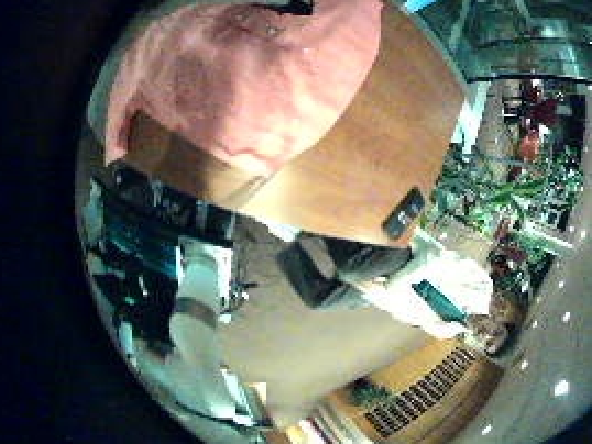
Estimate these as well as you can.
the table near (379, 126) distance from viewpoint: 28.5cm
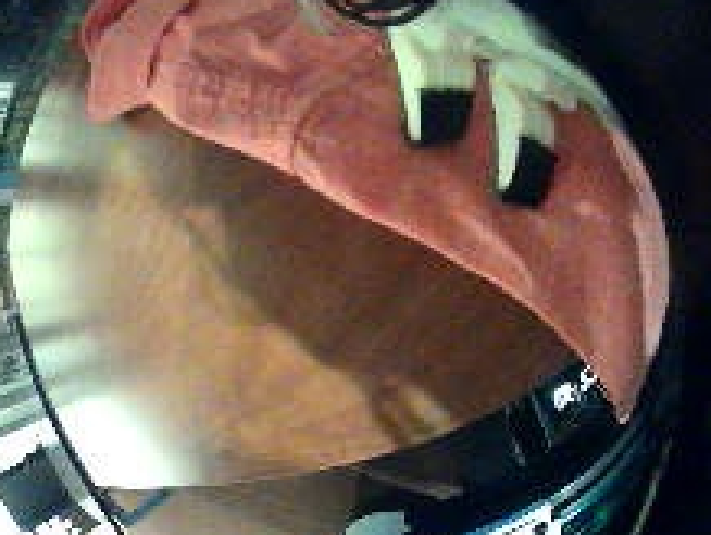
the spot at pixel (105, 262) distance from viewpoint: 10.0cm
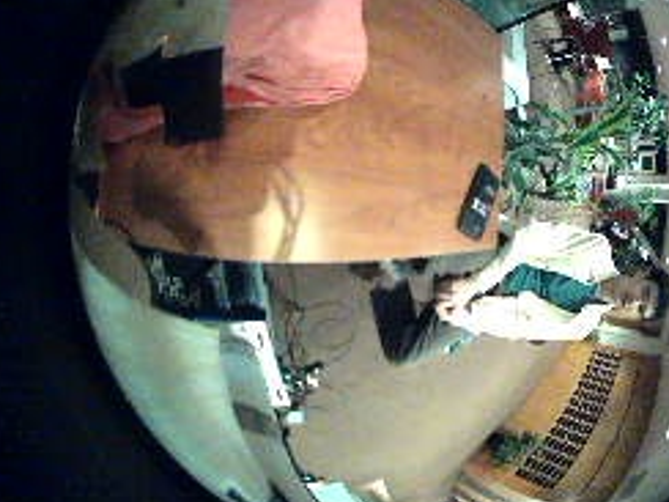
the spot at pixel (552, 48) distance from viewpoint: 82.6cm
